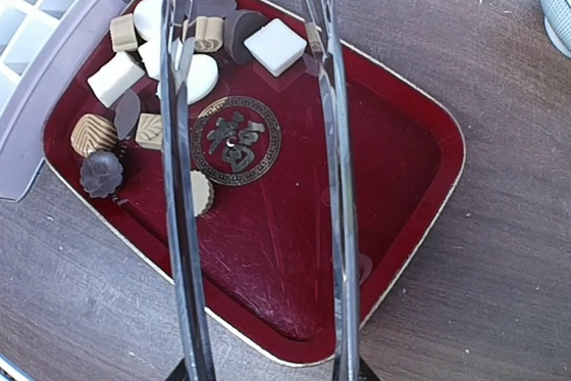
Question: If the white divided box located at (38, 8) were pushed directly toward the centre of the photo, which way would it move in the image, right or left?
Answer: right

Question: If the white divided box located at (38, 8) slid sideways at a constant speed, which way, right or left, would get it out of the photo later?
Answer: right

